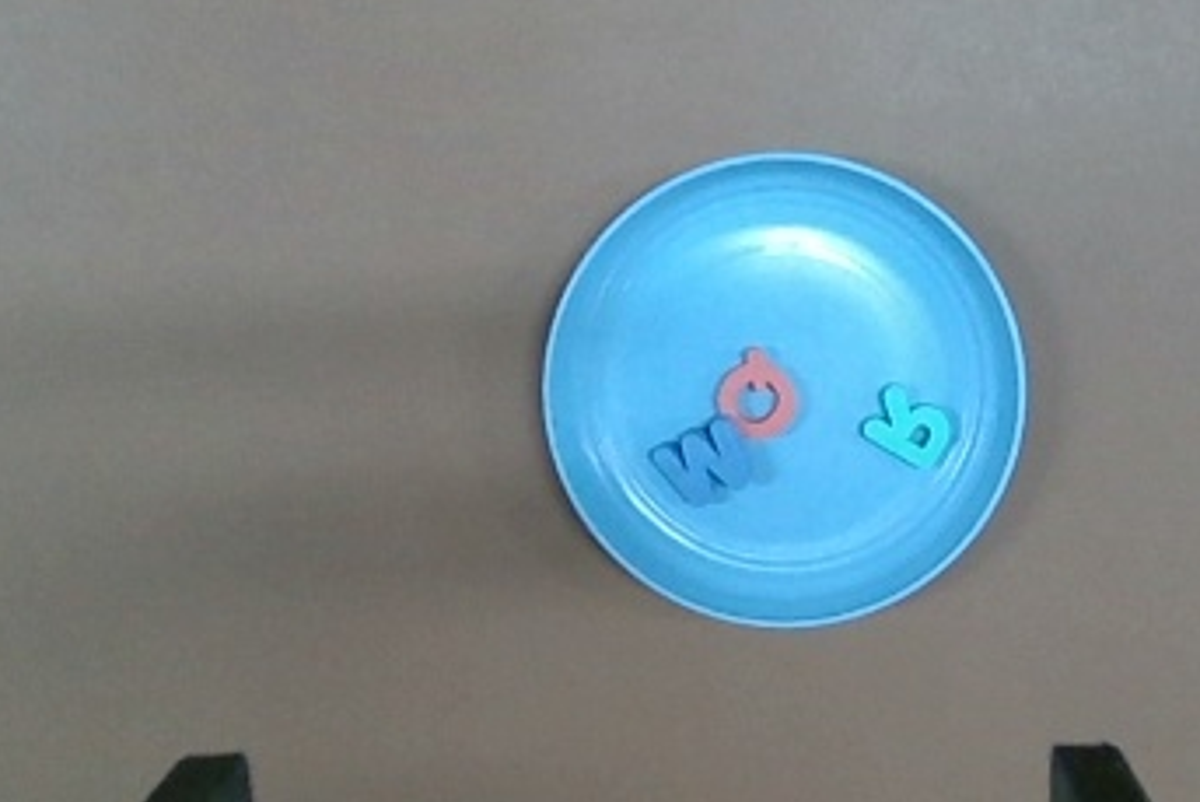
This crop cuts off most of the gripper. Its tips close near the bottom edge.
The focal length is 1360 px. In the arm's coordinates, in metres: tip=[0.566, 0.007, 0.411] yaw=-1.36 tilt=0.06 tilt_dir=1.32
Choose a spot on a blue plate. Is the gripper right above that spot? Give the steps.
Blue plate: pixel (785, 386)
Spot straight below the gripper: (760, 329)
Offset right in the image ≈ 0.010 m
Offset up in the image ≈ -0.024 m
Image right, in the arm's axes = (cos(yaw), sin(yaw)) = (cos(-1.36), sin(-1.36)) = (0.209, -0.978)
Image up, in the arm's axes = (-sin(yaw), cos(yaw)) = (0.978, 0.209)
Move = offset right · image right + offset up · image up = 0.010 · (0.209, -0.978) + (-0.024) · (0.978, 0.209) = (-0.021, -0.015) m
Target = tip + move = (0.566, 0.007) + (-0.021, -0.015) = (0.545, -0.008) m
Distance to move = √((-0.021)² + (-0.015)²) = 0.026 m
Lined up (within 0.02 m)? 0.026 ≥ 0.02, so no
